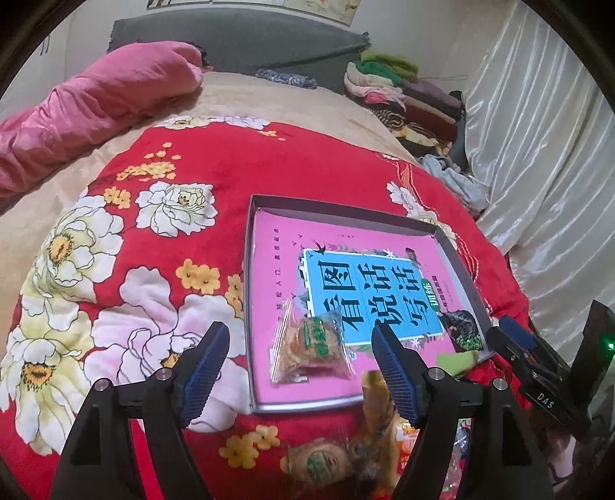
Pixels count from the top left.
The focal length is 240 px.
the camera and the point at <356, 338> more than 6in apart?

Yes.

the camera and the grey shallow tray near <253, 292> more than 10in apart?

No.

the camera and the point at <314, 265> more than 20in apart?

No.

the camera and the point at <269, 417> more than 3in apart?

Yes.

